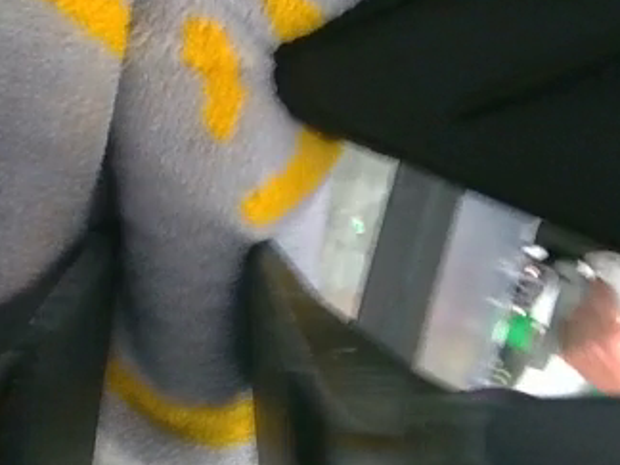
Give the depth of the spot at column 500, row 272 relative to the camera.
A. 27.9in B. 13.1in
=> A. 27.9in
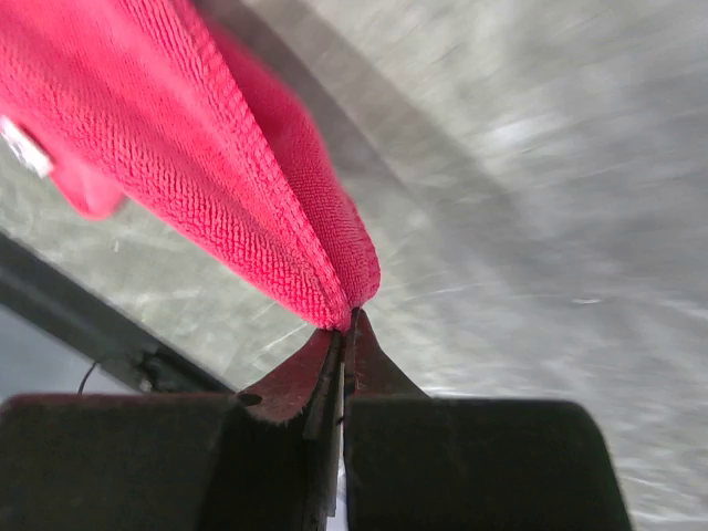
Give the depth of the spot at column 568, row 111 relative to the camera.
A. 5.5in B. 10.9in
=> A. 5.5in
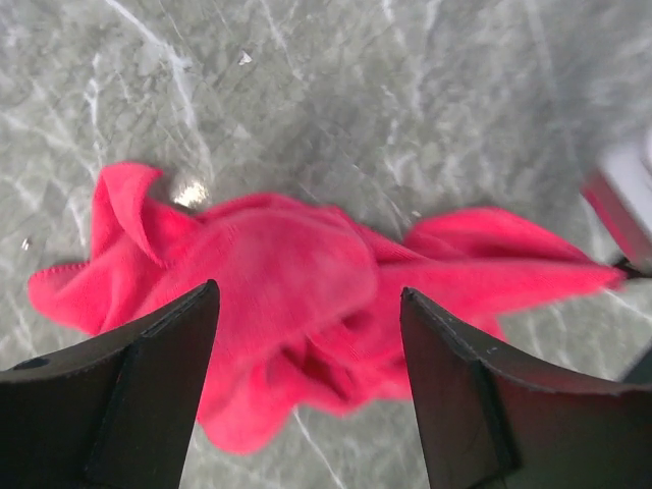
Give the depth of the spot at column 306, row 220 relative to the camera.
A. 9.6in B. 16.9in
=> A. 9.6in
